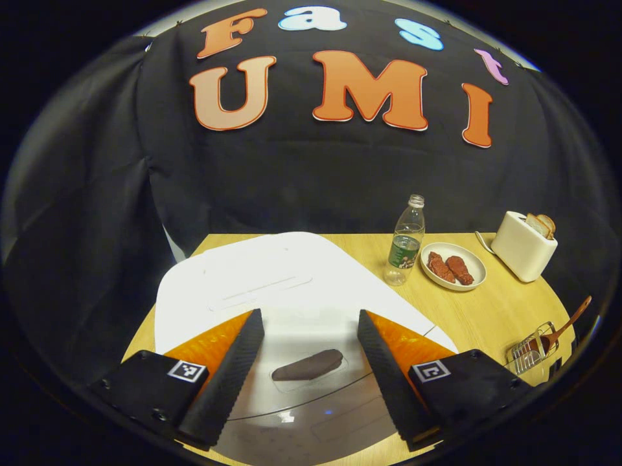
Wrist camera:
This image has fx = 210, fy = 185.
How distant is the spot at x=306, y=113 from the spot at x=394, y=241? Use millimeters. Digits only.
472

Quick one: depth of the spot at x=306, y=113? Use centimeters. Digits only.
51.8

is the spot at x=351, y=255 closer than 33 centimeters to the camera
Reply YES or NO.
NO.

